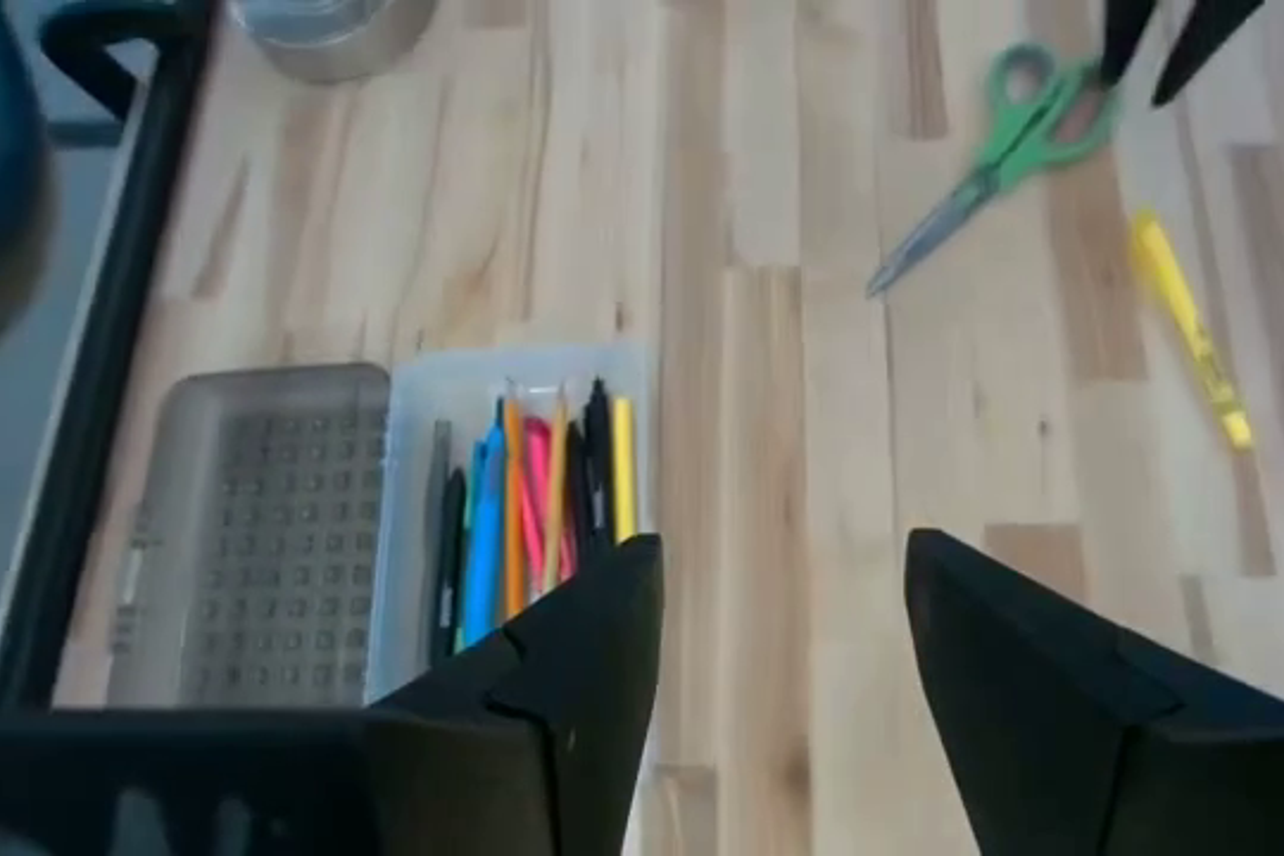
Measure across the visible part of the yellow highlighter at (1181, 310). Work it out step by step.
Real size ≈ 13.5 cm
Opposite edges: (1134, 216), (1249, 446)
Size in pixels = √((1249 − 1134)² + (446 − 216)²) = 257 px
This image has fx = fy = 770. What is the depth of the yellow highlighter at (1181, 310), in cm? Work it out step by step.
Depth = focal length × real size / size in pixels = 770 × 13.5 / 257 = 40.4 cm
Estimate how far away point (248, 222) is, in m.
0.481
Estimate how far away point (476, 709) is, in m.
0.060
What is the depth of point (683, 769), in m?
0.366
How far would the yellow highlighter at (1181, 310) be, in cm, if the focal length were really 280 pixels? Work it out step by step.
Depth = focal length × real size / size in pixels = 280 × 13.5 / 257 = 14.7 cm
